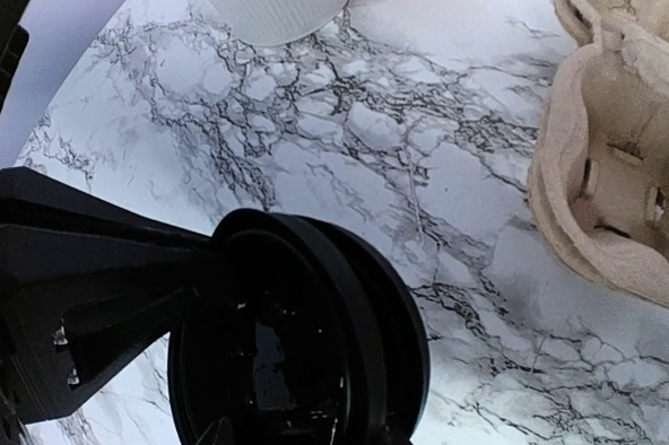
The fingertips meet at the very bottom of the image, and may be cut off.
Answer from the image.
Operator: How far left or right should I steer the arm to line up with the lidless white cup, in inches?
Robot: 0.7 to the left
Operator: In the gripper frame, how far must I translate up or down so I'm aligned with the lidless white cup, in inches?
Robot: 5.0 up
Operator: how far in front of the tool tip is the lidless white cup, along the approach
In inches, please. Digits only.
Robot: 8.4
